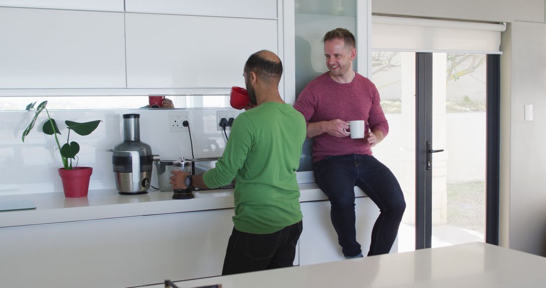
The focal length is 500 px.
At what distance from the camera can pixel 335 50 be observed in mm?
2609

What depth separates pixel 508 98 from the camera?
388cm

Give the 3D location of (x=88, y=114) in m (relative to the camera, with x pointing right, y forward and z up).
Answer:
(-1.03, 2.76, 0.16)

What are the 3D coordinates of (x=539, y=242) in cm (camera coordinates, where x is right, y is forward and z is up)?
(215, 401, -79)

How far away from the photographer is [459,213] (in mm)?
4082

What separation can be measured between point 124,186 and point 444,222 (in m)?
2.62

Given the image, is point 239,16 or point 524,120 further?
point 524,120

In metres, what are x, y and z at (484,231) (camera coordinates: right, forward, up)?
(1.76, 4.13, -0.73)

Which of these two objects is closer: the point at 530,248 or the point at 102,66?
the point at 102,66

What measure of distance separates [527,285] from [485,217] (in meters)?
3.31

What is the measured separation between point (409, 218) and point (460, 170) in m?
0.62

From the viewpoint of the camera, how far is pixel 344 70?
105 inches

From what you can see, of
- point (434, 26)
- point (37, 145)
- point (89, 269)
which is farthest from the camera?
point (434, 26)

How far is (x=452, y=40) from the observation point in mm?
3725

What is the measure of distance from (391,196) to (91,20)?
5.73 feet

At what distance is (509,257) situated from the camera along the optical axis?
1.22 meters

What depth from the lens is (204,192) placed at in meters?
2.62

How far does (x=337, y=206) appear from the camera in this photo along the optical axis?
8.09 feet

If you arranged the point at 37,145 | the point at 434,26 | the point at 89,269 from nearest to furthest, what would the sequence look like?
the point at 89,269 → the point at 37,145 → the point at 434,26

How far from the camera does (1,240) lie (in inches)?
84.9

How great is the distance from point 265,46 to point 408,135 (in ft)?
5.08

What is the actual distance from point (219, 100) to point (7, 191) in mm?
1238

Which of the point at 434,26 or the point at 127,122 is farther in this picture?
the point at 434,26
